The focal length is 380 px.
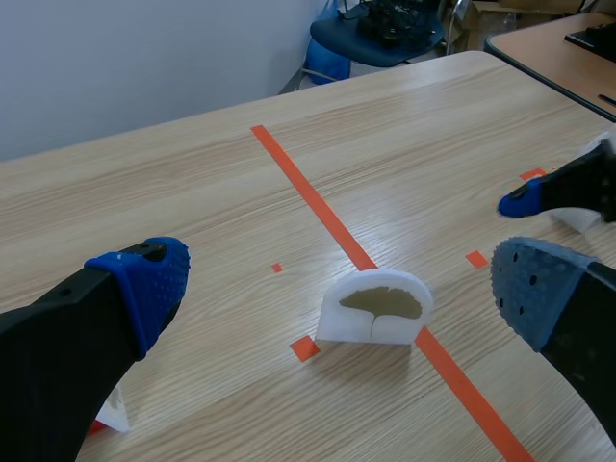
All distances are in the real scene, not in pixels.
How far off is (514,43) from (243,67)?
3.083 feet

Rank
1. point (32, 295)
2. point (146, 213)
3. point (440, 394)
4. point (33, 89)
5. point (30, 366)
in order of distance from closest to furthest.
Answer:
point (30, 366) → point (440, 394) → point (32, 295) → point (146, 213) → point (33, 89)

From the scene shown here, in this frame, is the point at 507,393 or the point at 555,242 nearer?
the point at 507,393

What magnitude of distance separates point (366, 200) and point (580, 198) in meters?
0.226

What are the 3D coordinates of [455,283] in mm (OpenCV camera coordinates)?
(150, 46, 393)

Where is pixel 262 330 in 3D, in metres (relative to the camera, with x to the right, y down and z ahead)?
(-0.045, 0.083, 0.345)

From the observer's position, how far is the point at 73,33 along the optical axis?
0.770m

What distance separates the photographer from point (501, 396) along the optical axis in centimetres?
32.0

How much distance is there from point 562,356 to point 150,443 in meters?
0.292

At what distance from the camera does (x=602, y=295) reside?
0.245 feet

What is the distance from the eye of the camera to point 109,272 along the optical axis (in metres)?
0.083

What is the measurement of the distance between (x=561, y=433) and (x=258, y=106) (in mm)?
534

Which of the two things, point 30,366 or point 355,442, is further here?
point 355,442

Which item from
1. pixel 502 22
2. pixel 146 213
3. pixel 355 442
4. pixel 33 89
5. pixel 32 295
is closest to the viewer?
pixel 355 442

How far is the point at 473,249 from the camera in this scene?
16.69 inches

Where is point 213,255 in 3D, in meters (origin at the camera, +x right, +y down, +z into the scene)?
(-0.102, 0.017, 0.394)

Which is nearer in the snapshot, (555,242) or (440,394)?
(440,394)

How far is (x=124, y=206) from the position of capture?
429 millimetres

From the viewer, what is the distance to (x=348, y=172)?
0.492 meters

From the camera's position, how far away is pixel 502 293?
0.106 metres

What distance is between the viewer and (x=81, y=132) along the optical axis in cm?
86.4

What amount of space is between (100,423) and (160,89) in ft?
3.217

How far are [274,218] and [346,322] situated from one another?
0.516ft
